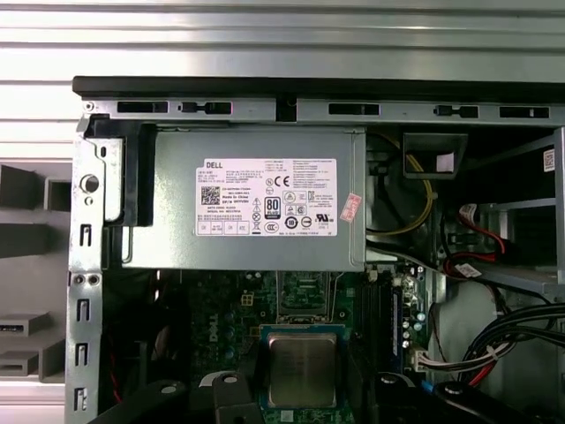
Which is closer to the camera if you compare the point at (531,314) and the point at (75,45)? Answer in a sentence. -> The point at (531,314) is closest.
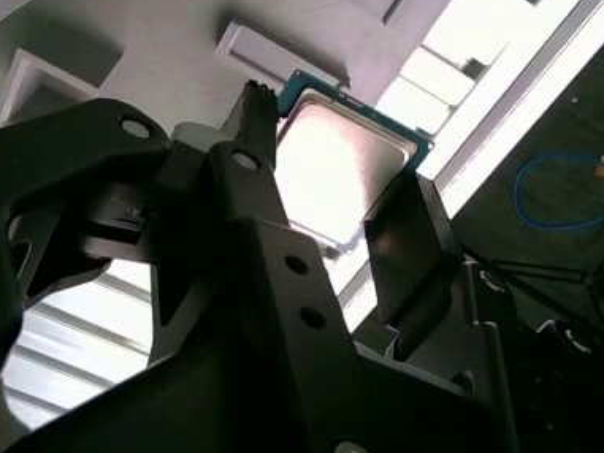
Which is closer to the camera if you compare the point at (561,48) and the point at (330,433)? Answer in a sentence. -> The point at (330,433) is closest.
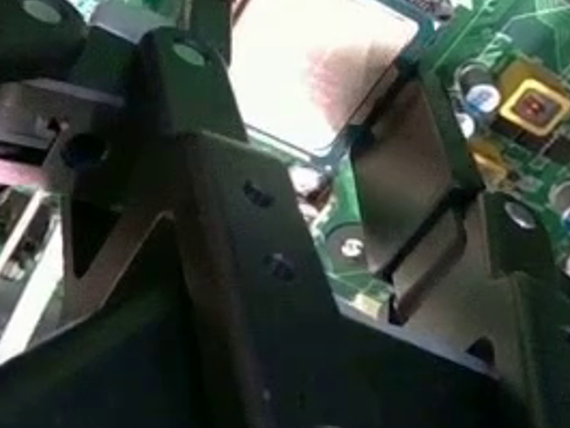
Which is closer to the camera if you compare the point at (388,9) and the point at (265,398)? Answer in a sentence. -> The point at (265,398) is closest.
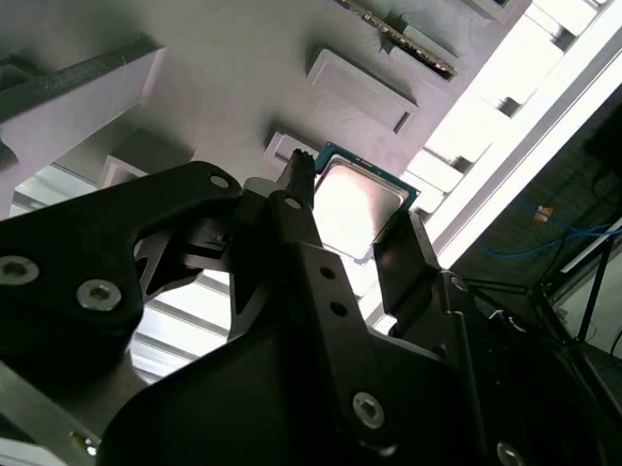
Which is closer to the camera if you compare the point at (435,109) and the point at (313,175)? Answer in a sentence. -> The point at (313,175) is closest.
